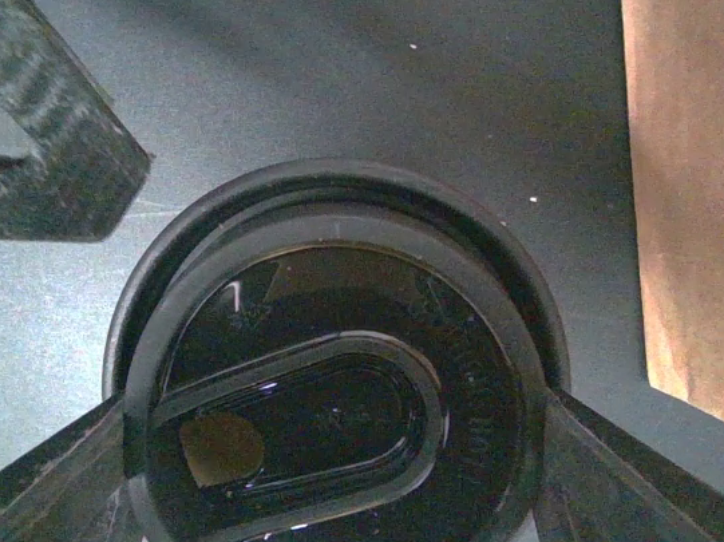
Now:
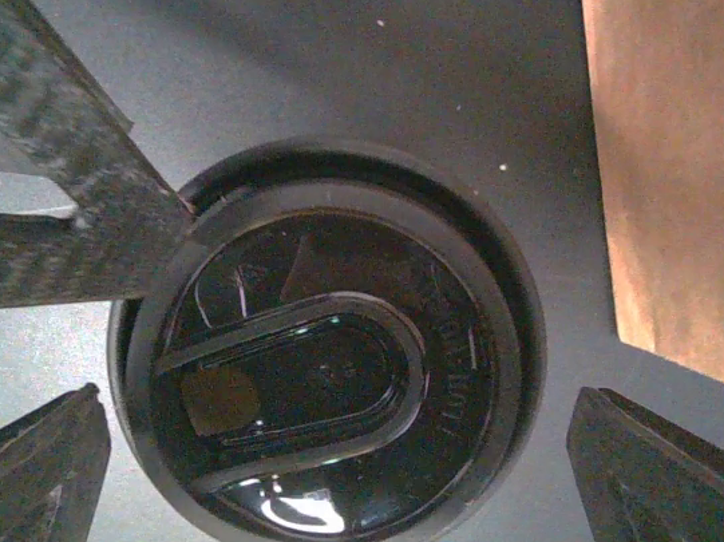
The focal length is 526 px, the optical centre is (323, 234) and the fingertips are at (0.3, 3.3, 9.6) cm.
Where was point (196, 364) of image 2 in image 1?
[195, 413]
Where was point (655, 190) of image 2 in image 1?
[694, 232]
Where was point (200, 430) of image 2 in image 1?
[201, 481]
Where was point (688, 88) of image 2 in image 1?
out of view
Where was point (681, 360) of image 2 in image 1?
[718, 413]
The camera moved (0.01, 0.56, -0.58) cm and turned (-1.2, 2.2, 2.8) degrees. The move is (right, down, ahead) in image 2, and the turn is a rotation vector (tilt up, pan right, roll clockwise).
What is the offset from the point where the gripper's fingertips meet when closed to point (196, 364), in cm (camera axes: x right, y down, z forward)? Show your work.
Match in image 1: (195, 413)
Lens distortion: small
Without the rotation = (195, 413) rotated by (1.2, -2.2, -2.8) degrees = (183, 409)
Shift in y = 409 - 364 = 45 px
Pixels from centre = 409 - 234 = 175 px
Depth = (focal length * move down - pixels from centre * move ahead) / shift = (526 * 0.56 - 175 * (-0.58)) / 45 = (294.56 - (-101.5)) / 45 = 396.06 / 45 = 8.8 cm
Right of the camera = (x - centre x) * depth / focal length = (196 - 323) * 8.8 / 526 = -2.1 cm
Down from the camera = (y - centre y) * depth / focal length = (364 - 234) * 8.8 / 526 = 2.2 cm
From the fingertips = (right, down, depth) - fingertips = (-2.1, 2.2, 8.8) - (0.3, 3.3, 9.6) = (-2.4, -1.1, -0.8) cm
Between the fingers? maybe
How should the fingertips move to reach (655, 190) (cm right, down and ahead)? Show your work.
Match in image 1: (694, 232)
Lens distortion: small
Without the rotation = (694, 232) rotated by (1.2, -2.2, -2.8) degrees = (664, 204)
Shift in y = 204 - 190 = 14 px
Pixels from centre = 204 - 234 = -30 px
Depth = (focal length * move down - pixels from centre * move ahead) / shift = (526 * 0.56 - (-30) * (-0.58)) / 14 = (294.56 - 17.4) / 14 = 277.16 / 14 = 19.8 cm
Right of the camera = (x - centre x) * depth / focal length = (655 - 323) * 19.8 / 526 = 12.5 cm
Down from the camera = (y - centre y) * depth / focal length = (190 - 234) * 19.8 / 526 = -1.7 cm
From the fingertips = (right, down, depth) - fingertips = (12.5, -1.7, 19.8) - (0.3, 3.3, 9.6) = (12.2, -5.0, 10.2) cm
Between the fingers? no
